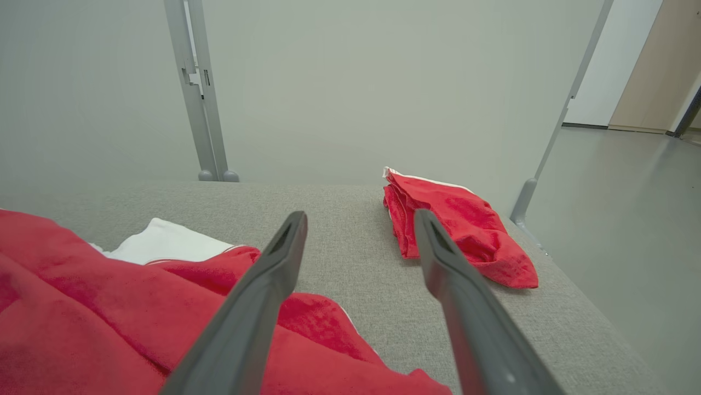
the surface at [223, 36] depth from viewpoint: 60.8 centimeters
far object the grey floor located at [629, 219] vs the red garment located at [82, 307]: The grey floor
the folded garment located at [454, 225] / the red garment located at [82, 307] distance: 32.5 centimeters
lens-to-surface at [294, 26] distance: 60.9 centimeters
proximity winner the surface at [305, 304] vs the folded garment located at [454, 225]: The surface at [305, 304]
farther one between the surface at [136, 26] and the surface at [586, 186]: The surface at [586, 186]
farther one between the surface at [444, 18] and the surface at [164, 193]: The surface at [444, 18]
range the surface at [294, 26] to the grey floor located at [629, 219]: 232.7 centimeters
